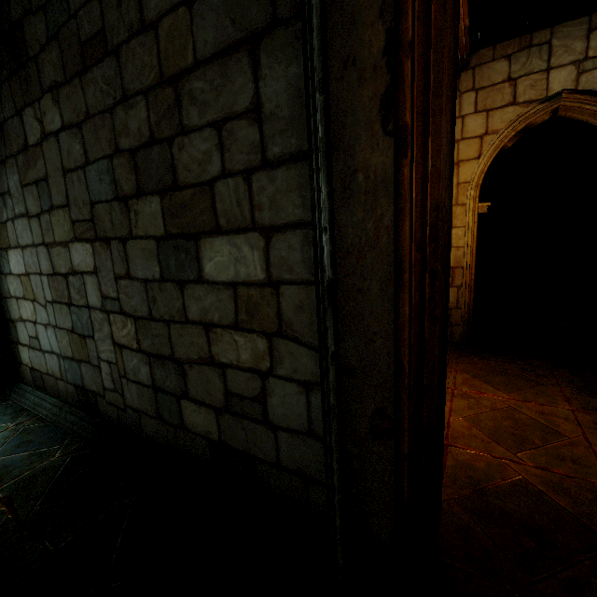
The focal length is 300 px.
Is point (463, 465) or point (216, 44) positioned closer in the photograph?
point (216, 44)

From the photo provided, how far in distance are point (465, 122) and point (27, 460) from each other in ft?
24.7

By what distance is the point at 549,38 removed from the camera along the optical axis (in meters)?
4.23

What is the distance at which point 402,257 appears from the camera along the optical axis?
4.19 ft

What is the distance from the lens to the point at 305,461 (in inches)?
83.7

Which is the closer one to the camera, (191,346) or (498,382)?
(191,346)

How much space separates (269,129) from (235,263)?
0.86 meters

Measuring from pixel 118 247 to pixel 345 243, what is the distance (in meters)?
2.32

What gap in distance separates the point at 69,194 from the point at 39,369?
114 inches

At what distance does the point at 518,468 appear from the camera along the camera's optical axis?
273cm

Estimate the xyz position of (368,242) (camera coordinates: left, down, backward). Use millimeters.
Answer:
(-320, -256, -1355)

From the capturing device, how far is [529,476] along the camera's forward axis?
8.66ft

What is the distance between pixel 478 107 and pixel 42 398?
8005mm

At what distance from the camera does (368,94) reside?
4.04ft

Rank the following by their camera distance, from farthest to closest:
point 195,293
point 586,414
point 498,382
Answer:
point 498,382
point 586,414
point 195,293

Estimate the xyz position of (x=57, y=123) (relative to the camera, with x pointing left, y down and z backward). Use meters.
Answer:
(2.37, -1.72, -2.93)

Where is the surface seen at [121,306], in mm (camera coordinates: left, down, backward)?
(1728, 78, -2918)

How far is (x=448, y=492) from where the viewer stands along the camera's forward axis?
8.31 feet

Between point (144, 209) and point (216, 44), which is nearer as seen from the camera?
point (216, 44)

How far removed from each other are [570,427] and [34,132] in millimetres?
6562

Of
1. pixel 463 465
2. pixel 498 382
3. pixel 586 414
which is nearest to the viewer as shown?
pixel 463 465

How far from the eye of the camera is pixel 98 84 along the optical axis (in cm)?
246

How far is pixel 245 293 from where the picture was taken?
6.82ft
